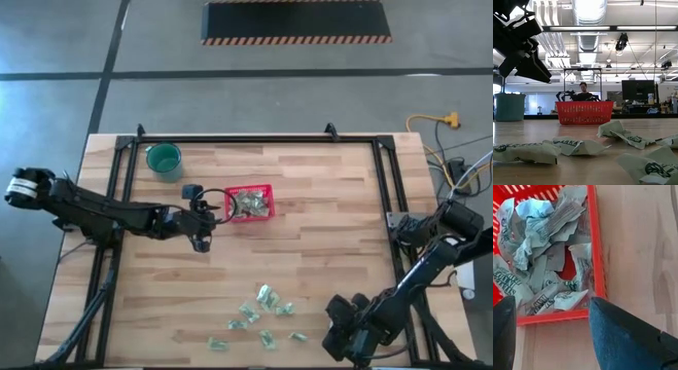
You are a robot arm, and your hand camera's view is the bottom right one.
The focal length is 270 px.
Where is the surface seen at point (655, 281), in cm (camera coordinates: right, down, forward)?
(5.0, 0.3, 21.7)

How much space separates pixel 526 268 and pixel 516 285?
0.054 feet

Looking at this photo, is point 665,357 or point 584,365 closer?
point 665,357

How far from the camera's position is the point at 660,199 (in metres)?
0.24

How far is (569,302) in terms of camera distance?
185 millimetres

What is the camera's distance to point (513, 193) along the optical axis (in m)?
0.26

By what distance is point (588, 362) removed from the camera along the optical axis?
0.695ft

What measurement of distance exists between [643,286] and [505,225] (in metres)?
0.13

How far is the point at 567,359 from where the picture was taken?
8.57 inches

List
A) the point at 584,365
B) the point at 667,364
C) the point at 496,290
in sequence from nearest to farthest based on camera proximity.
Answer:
the point at 667,364, the point at 584,365, the point at 496,290

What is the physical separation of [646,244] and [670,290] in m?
0.04

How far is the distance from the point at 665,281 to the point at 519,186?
0.16 m

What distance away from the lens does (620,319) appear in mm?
88

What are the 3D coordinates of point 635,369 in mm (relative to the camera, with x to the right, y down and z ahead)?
(12, 24, 75)

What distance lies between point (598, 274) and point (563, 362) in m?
0.09

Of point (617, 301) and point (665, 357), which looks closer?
point (665, 357)

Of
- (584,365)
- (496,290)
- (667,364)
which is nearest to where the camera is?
(667,364)

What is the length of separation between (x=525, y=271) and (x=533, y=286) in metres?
0.01

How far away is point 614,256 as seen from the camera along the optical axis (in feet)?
0.77

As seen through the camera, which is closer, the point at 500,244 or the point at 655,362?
the point at 655,362

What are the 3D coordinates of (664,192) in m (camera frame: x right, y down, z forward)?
(0.065, -0.072, 0.242)

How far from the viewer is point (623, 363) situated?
0.08 meters

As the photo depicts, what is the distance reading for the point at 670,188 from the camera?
0.24m
